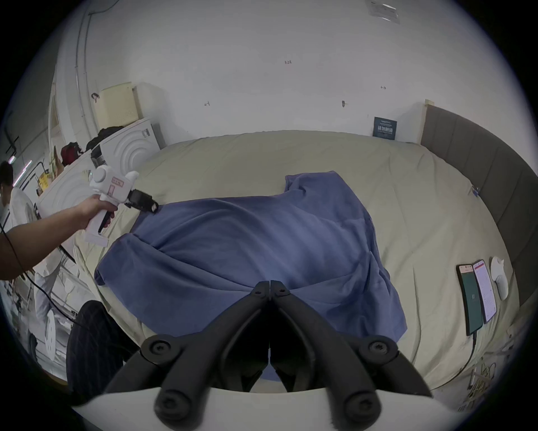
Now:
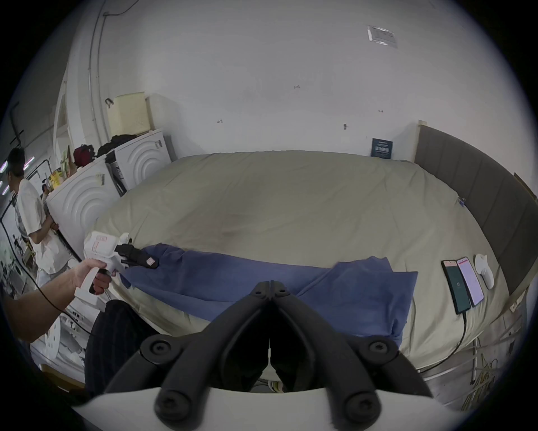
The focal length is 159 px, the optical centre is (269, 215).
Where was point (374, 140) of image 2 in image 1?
[376, 119]
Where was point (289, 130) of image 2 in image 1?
[281, 109]
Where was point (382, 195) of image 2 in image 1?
[385, 179]
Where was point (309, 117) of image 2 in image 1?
[302, 94]
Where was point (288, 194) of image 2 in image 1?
[269, 178]
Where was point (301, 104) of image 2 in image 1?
[293, 80]
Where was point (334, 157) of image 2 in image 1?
[330, 136]
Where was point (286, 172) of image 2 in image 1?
[272, 153]
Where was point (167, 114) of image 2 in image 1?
[154, 101]
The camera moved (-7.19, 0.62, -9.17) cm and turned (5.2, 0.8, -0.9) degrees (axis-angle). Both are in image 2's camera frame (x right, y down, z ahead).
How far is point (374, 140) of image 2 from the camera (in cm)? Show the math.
Match in image 1: (376, 119)
Lens distortion: too large to triangulate
Depth: about 93.2 cm
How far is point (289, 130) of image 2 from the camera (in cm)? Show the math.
Match in image 1: (281, 109)
Lens distortion: too large to triangulate
Depth: about 107.7 cm
